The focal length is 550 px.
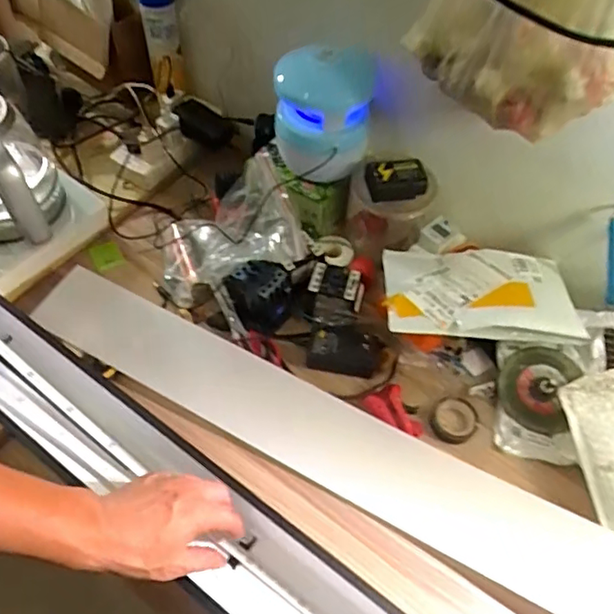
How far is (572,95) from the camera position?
517 mm

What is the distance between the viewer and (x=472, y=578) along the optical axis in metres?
0.57

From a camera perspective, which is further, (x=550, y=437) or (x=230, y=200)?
(x=230, y=200)

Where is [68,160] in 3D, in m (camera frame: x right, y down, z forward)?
(-0.387, -0.238, 0.894)

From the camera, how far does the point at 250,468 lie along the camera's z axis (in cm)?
61.1

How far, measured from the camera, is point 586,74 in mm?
500

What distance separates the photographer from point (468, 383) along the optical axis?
0.68 metres

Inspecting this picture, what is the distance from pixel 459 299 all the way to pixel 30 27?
2.999 feet

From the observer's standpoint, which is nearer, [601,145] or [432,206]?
[601,145]

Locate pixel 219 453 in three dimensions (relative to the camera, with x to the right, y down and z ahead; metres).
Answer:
(-0.098, 0.165, 0.619)

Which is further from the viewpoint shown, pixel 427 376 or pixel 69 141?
pixel 69 141

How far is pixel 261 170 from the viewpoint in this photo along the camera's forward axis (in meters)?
0.76

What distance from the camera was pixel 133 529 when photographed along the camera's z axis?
1.444ft

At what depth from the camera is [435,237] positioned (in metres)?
0.75

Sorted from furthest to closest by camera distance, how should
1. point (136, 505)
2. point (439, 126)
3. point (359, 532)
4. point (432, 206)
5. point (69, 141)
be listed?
point (69, 141), point (432, 206), point (439, 126), point (359, 532), point (136, 505)

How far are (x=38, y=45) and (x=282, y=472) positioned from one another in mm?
912

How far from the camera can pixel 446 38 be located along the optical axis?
580 millimetres

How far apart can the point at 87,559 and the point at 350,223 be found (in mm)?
546

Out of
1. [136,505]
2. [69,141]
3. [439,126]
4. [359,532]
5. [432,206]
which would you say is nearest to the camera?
[136,505]

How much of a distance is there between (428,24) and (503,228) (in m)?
0.30

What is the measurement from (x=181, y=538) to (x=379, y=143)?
0.53 meters

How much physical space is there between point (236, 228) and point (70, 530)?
1.508 ft

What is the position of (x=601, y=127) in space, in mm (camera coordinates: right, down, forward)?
(333, -203, 624)
